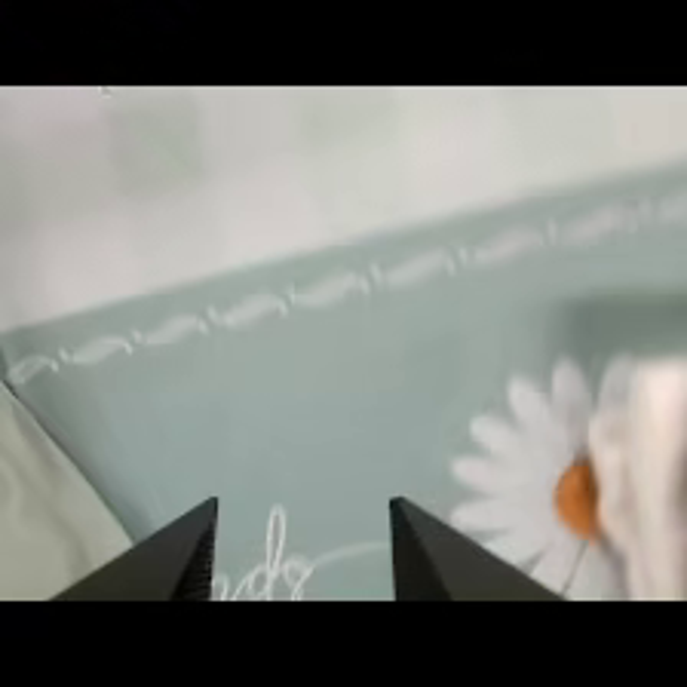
How far away does point x=280, y=547 sit from the point where this was shot? Report lengths in mm. Number only. -> 328
Need depth of point x=332, y=249 from the camera. Report lengths in mm. Number only. -> 308
Kindly provide the distance between point x=332, y=249 and point x=412, y=547. Report lengths in mm. Number only. -> 170
I'd like to know the distance between point x=614, y=568 and point x=240, y=391. Report lengths in mm. Number only. -> 177
Point x=614, y=568 — depth? Report lengths in mm. Number only. -> 293
How far away does point x=240, y=391 sit from the point where this was shot? Report lengths in mm. Number only. -> 323
